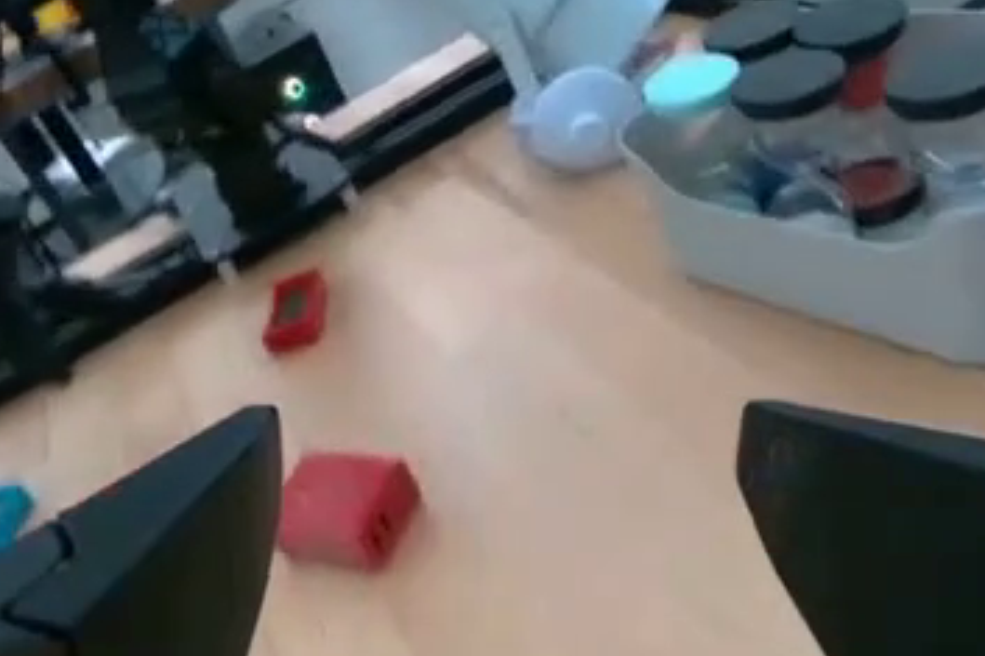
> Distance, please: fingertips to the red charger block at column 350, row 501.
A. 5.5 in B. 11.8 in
B
